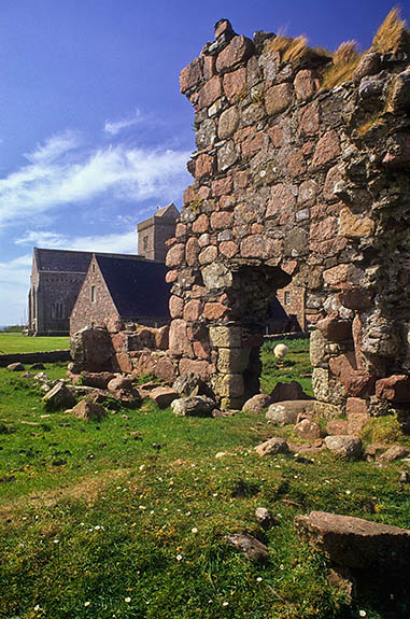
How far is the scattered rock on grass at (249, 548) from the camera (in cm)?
275.4
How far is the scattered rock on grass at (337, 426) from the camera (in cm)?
528.5
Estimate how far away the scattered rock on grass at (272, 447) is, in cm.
469.5
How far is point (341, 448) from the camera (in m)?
4.52
